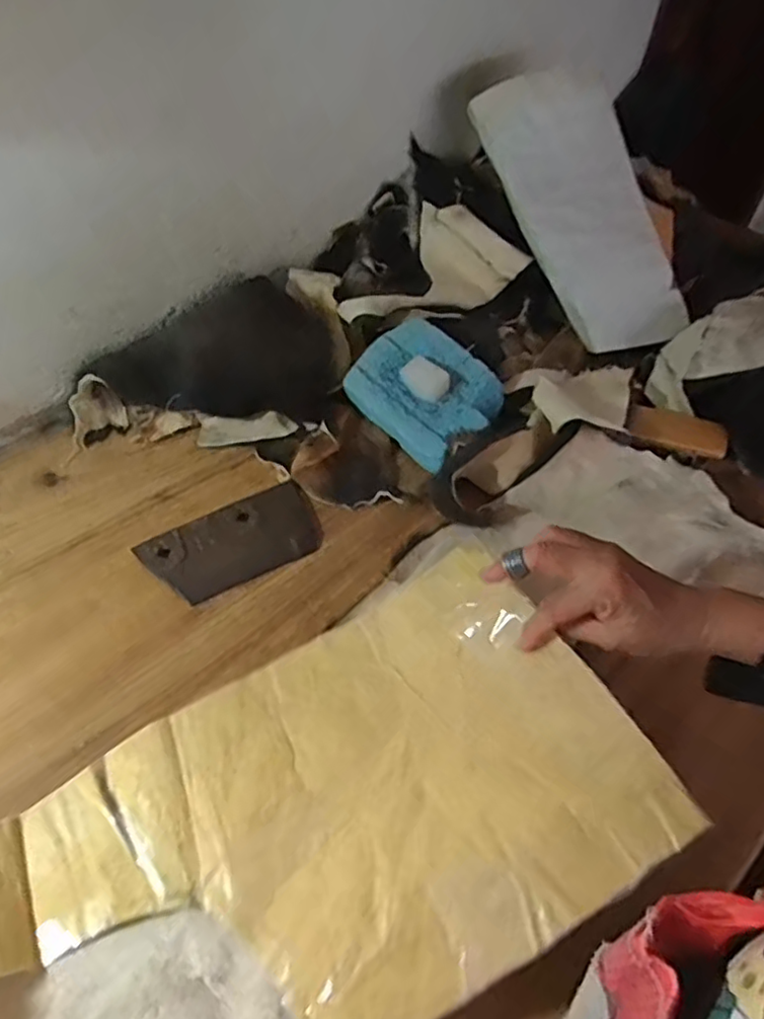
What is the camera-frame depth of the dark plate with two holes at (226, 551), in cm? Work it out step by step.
Edges: (153, 575), (313, 506)
Actual size across the view ≈ 17.5 cm
Size in the image = √((313 - 153)² + (575 - 506)²) = 174 px
Focal length ≈ 650 px
Distance from the camera = focal length × actual size / size in the image = 650 × 17.5 / 174 = 65.4 cm
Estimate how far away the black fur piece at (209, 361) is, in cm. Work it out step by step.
Edges: (75, 374), (349, 347)
Actual size across the view ≈ 32.3 cm
Size in the image = √((349 - 75)² + (374 - 347)²) = 275 px
Distance from the camera = focal length × actual size / size in the image = 650 × 32.3 / 275 = 76.3 cm
